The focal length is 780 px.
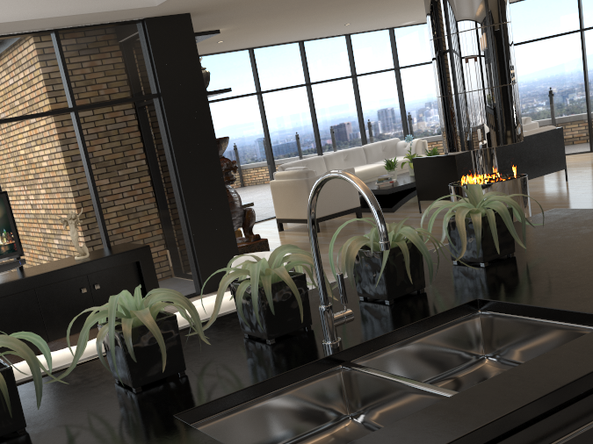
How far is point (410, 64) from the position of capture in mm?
14718

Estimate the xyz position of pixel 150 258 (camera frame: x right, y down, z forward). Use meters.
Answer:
(-1.30, 0.33, 6.90)

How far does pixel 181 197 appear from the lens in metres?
7.86

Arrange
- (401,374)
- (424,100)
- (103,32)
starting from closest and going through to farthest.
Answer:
(401,374), (103,32), (424,100)

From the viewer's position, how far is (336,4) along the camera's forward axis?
958 cm

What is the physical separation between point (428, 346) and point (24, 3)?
557cm

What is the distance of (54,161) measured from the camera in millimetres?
7223

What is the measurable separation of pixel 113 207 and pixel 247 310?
5769mm

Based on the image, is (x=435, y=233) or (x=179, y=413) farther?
(x=435, y=233)

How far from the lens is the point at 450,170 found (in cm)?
1002

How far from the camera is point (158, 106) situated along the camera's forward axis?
306 inches

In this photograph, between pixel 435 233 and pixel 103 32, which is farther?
pixel 435 233

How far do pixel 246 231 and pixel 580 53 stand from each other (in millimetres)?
7728

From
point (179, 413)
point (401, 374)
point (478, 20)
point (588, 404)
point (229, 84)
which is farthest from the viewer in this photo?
point (229, 84)

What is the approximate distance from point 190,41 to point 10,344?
6.58 m

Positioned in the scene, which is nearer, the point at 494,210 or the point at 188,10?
the point at 494,210

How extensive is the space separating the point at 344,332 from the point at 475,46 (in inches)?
264

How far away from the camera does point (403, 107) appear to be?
14586mm

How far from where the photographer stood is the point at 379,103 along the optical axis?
1435 centimetres

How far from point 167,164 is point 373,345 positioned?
245 inches

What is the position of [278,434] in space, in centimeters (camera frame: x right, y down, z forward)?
(-4, 48, 170)

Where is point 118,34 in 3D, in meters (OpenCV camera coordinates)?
(-1.69, -1.76, 7.56)

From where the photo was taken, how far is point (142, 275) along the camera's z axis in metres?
6.86
